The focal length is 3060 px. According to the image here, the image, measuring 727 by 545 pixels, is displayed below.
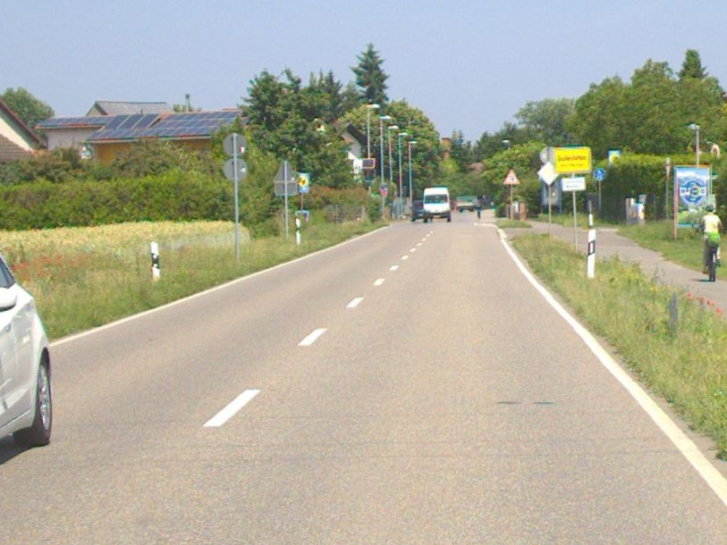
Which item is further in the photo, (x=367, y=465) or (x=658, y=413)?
(x=658, y=413)

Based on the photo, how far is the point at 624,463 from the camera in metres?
17.8

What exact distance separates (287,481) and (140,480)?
0.80m

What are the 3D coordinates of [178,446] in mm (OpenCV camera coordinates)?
(-1144, 1072, 19060)

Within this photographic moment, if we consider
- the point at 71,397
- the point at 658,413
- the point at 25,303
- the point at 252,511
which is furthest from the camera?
the point at 658,413

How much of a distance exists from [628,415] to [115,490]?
6228 mm

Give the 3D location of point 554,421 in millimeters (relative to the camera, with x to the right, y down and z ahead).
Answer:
(1333, 1032, 21302)

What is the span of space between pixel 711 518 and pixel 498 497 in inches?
59.1

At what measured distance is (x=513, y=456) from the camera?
18237 mm

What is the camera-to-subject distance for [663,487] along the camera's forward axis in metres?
16.3

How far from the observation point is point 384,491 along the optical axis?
1605cm

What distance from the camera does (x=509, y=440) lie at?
762 inches

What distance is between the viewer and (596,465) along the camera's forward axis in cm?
1761

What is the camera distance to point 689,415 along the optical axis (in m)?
21.6

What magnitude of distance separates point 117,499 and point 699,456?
4.11 meters

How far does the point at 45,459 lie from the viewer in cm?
1862

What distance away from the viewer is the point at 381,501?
15.5 metres

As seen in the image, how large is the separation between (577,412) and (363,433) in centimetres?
285

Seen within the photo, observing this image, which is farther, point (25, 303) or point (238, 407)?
point (238, 407)

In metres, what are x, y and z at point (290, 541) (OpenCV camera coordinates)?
(-0.33, 1.19, 13.69)

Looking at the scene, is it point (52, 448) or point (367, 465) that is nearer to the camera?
point (367, 465)

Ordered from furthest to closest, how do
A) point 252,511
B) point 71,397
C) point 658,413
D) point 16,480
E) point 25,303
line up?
point 658,413 → point 71,397 → point 25,303 → point 16,480 → point 252,511

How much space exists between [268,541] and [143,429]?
7.24 metres
